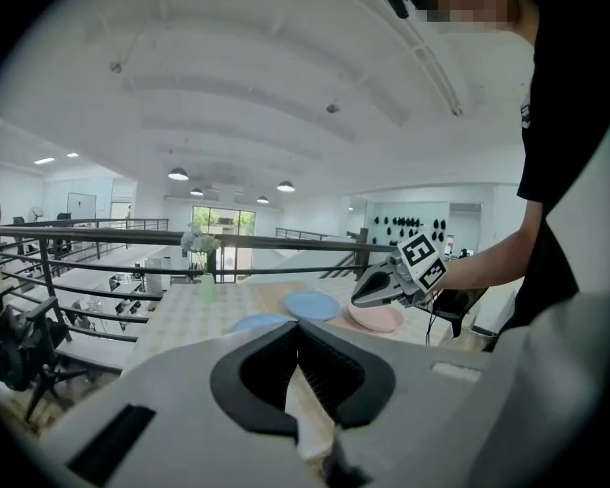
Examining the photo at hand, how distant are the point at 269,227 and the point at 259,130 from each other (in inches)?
138.63

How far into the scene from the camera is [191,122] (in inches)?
92.06

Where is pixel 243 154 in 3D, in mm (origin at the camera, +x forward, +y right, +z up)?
(3866, -1771, 2631)

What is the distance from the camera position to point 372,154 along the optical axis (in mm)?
3065

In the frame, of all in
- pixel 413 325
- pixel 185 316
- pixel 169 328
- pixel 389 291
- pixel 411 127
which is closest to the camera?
pixel 389 291

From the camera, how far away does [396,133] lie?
2.524 meters

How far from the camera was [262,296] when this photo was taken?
2.312 feet

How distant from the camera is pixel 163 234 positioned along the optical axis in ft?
2.001

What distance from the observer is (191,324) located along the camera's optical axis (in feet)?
1.291

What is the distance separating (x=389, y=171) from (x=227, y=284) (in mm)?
3517

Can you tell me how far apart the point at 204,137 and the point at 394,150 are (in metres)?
4.424

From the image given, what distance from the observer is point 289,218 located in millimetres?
5685

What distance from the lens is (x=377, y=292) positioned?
0.281m

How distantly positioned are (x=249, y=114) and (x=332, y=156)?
2433 millimetres

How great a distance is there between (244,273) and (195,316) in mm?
499

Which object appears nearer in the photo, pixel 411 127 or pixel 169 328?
pixel 169 328

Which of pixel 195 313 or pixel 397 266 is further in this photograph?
pixel 195 313

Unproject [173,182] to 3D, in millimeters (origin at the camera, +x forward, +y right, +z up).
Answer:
(4131, -4657, 2229)

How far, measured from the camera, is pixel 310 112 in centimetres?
261.1

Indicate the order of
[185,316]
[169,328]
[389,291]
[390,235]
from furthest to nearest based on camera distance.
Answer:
[390,235], [185,316], [169,328], [389,291]

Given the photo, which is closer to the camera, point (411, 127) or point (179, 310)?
point (179, 310)

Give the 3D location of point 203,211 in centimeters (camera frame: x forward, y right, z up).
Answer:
(505.0, -385.7, 125.9)

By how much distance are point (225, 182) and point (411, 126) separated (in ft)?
18.733
